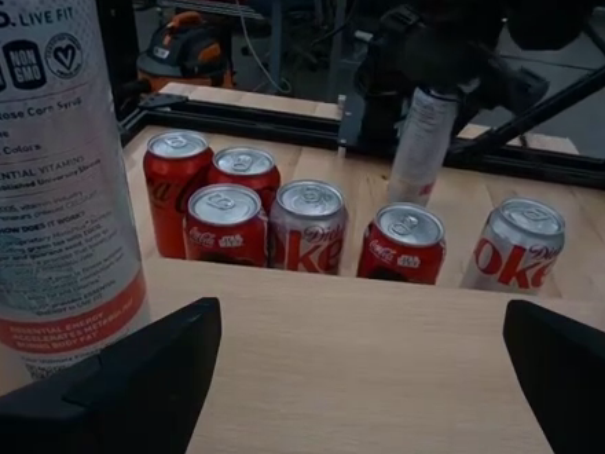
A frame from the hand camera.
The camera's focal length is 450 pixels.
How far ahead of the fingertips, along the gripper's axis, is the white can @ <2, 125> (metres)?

0.018 m in the pointing direction.

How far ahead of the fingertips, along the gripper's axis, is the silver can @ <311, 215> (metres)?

0.229 m in the pointing direction.

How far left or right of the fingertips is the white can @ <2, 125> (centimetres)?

About 9.2 cm left.

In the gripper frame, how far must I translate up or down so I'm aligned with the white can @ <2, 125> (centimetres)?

The gripper should go 4.6 cm up.

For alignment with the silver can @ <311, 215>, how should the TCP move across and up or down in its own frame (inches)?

Move 0.9 in left and 1.5 in down.

